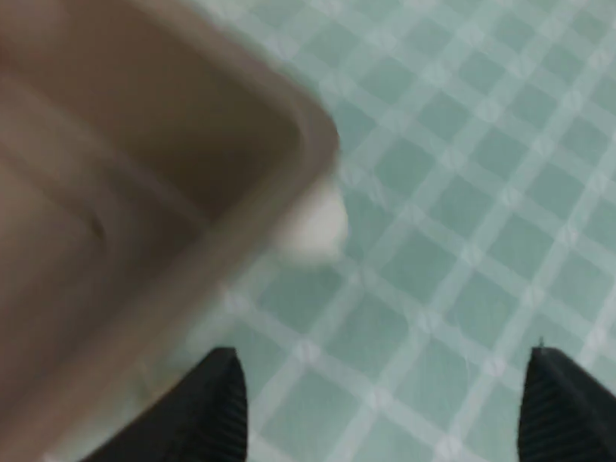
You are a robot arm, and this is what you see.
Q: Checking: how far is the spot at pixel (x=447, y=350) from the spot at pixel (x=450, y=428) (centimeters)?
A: 3.5 centimeters.
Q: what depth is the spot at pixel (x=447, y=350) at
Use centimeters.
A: 30.9 centimeters.
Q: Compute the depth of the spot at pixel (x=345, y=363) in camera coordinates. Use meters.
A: 0.296 meters.
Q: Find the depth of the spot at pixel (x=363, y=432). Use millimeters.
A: 284 millimeters.
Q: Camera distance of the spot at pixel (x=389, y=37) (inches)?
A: 15.5 inches.
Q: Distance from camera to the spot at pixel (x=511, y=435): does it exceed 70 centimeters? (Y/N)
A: N.
